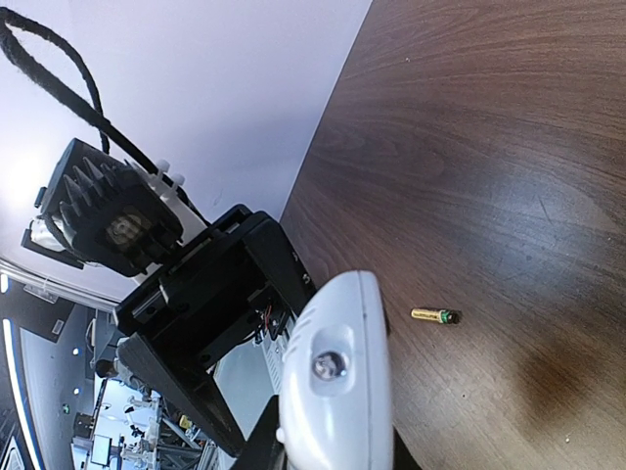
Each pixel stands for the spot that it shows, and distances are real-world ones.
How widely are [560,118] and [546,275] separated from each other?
114mm

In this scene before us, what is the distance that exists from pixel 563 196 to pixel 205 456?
92.0 cm

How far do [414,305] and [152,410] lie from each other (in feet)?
12.479

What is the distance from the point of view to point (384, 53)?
19.03 inches

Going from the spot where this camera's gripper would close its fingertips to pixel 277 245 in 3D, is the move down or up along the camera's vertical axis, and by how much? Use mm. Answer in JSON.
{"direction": "up", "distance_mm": 49}

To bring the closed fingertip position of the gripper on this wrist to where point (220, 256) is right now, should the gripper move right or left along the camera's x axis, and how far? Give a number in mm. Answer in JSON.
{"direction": "left", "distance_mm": 50}

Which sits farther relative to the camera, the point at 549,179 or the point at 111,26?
the point at 111,26

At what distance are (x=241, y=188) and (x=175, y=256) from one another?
1.911ft

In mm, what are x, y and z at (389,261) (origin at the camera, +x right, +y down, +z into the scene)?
(74, 30, 336)

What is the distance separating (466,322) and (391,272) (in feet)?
0.364

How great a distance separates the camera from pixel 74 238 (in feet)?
0.295

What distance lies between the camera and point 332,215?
492mm

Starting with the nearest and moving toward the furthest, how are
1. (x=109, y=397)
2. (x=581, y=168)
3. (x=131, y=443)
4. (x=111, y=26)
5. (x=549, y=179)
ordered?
(x=581, y=168) → (x=549, y=179) → (x=111, y=26) → (x=131, y=443) → (x=109, y=397)

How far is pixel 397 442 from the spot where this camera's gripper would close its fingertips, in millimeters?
32

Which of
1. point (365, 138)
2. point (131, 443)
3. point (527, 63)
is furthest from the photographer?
point (131, 443)

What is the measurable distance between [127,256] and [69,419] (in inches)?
208.12

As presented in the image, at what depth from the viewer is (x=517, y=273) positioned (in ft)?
0.644

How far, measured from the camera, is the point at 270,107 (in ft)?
2.247

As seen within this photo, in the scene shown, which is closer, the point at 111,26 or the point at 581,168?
the point at 581,168

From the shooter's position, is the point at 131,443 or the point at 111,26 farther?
the point at 131,443

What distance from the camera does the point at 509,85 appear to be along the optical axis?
0.776ft

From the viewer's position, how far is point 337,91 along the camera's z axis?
0.630 metres

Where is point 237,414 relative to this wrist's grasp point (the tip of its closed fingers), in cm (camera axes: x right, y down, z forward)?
(-17.5, 33.5, 53.4)

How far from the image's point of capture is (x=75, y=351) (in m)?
3.925

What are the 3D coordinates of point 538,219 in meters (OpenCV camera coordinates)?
(0.150, -0.009, 0.191)

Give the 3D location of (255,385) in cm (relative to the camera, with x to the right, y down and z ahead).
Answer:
(-11.6, 28.5, 57.1)

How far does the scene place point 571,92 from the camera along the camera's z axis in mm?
177
